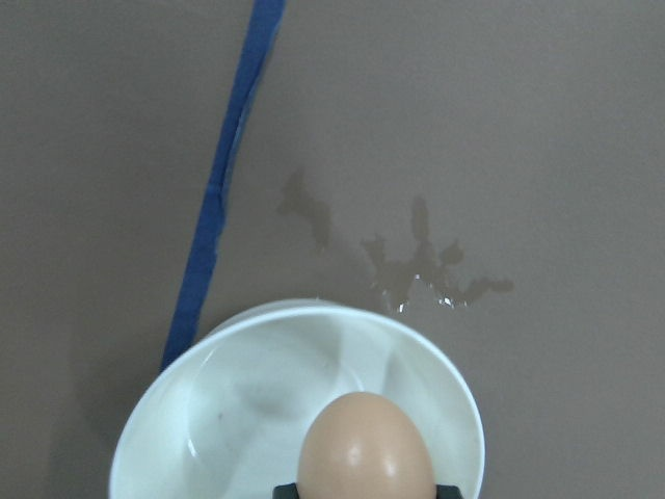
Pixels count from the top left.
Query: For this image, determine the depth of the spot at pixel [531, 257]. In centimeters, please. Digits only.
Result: 20.3
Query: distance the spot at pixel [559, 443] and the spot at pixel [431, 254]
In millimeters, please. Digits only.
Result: 116
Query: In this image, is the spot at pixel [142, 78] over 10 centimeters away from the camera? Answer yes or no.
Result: yes
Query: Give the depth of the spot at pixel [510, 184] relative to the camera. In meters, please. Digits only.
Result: 0.194
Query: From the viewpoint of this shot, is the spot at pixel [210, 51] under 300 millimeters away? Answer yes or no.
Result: yes
